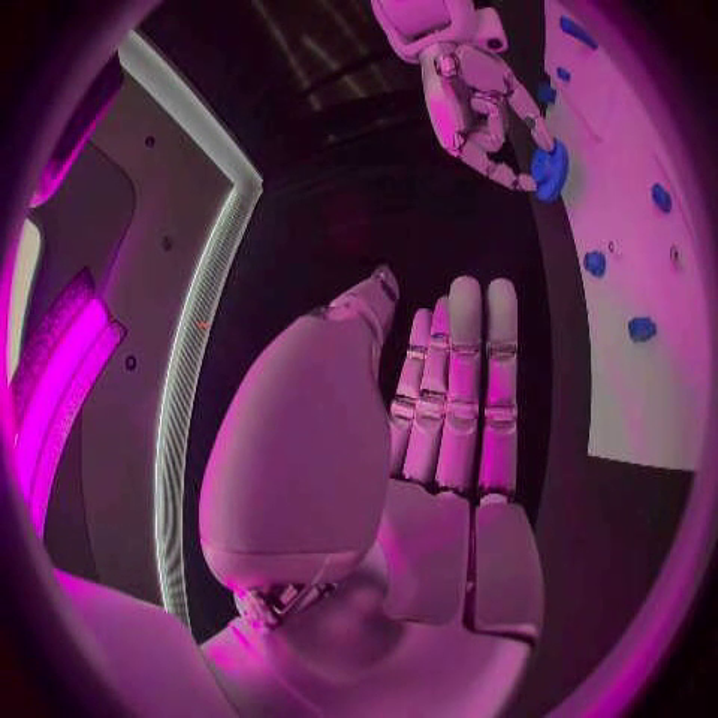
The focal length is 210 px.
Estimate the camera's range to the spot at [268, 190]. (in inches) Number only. 54
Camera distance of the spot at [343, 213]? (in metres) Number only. 0.91
